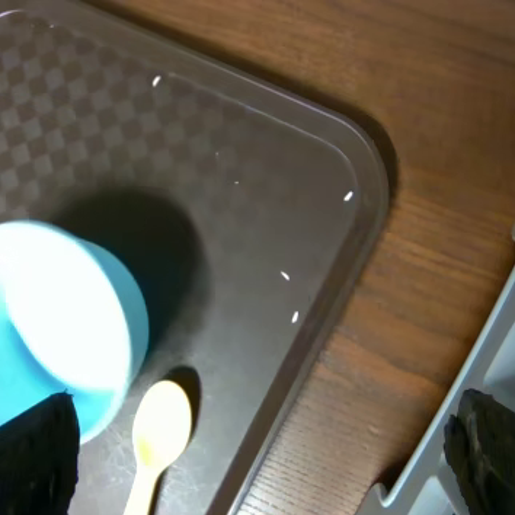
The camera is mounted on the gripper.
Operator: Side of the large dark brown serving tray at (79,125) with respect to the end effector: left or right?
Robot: Going by the photo, left.
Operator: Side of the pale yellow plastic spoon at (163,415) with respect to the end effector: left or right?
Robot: Going by the photo, left.
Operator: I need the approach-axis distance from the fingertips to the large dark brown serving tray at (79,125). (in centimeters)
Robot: Around 22.9 centimeters to go.
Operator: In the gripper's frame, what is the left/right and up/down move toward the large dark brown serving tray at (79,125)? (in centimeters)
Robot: It's 11.3 centimeters left and 2.5 centimeters up in the gripper's frame.
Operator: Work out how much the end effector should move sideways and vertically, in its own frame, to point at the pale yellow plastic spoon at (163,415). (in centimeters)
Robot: To center the pale yellow plastic spoon at (163,415) on the tool axis, the gripper moves 5.5 centimeters left and 12.5 centimeters down.
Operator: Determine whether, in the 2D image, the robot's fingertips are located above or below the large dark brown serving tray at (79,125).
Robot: The robot's fingertips appear below the large dark brown serving tray at (79,125) in the 2D image.
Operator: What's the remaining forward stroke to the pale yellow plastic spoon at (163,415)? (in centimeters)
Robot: 13.9 centimeters from the fingertips.
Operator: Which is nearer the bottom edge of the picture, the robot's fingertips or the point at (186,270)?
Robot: The robot's fingertips are closer to the bottom edge than the point at (186,270).
